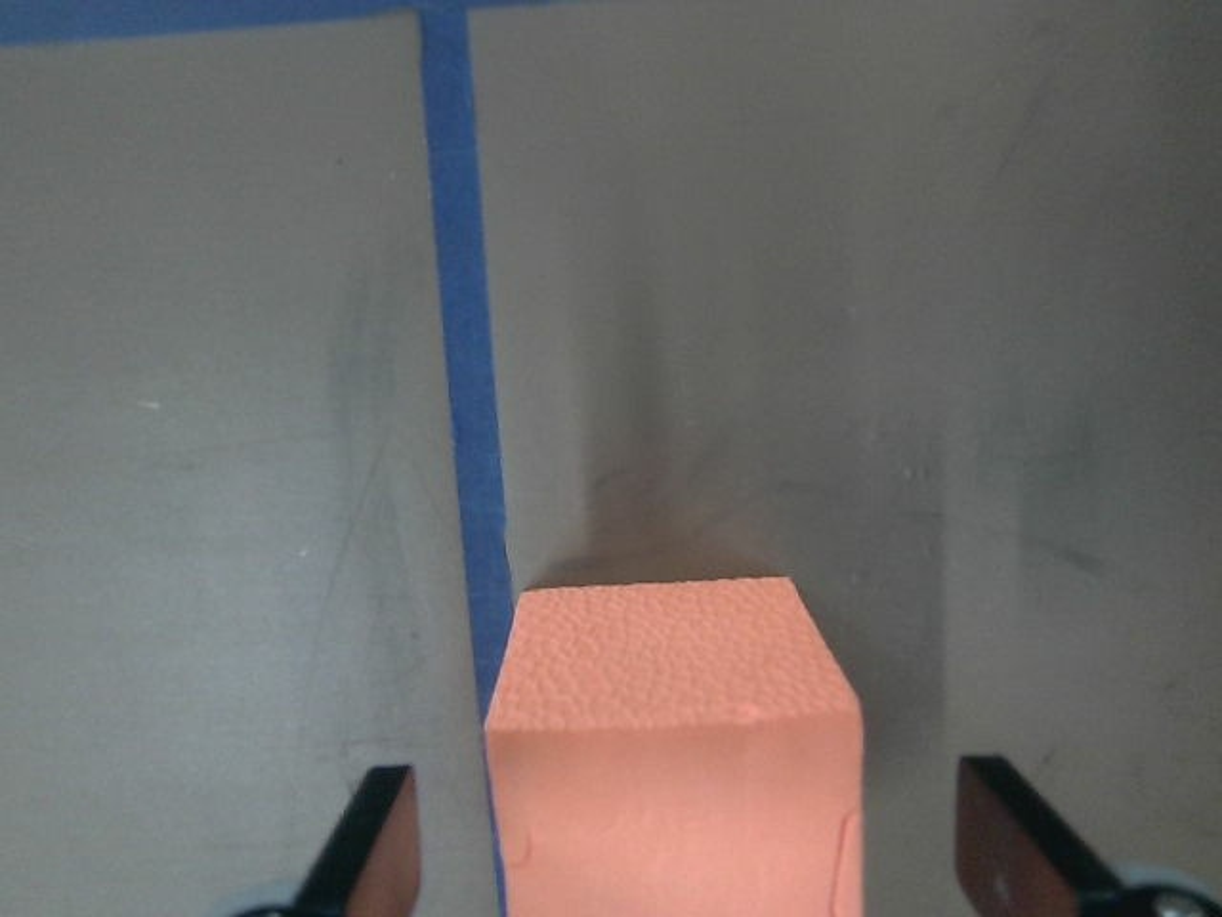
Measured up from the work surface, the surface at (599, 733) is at five centimetres.
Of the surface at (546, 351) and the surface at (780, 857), the surface at (546, 351) is lower.
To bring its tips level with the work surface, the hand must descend three centimetres.
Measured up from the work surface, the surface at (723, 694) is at five centimetres.
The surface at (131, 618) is zero centimetres above the work surface.
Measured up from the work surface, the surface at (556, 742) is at five centimetres.
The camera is seventeen centimetres above the work surface.
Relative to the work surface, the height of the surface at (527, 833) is five centimetres.
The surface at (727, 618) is two centimetres above the work surface.
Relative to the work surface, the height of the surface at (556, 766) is five centimetres.
